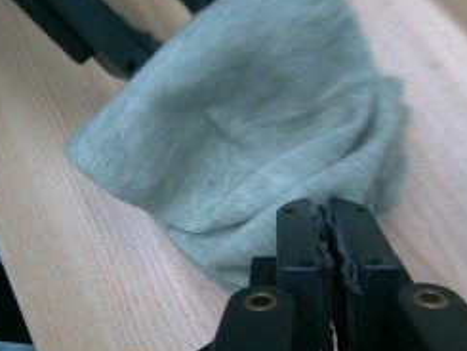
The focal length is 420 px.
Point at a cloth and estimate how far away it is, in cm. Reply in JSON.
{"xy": [252, 123], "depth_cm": 9.9}
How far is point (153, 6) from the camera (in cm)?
16.0
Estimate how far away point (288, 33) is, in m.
0.094
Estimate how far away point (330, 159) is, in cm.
9.6
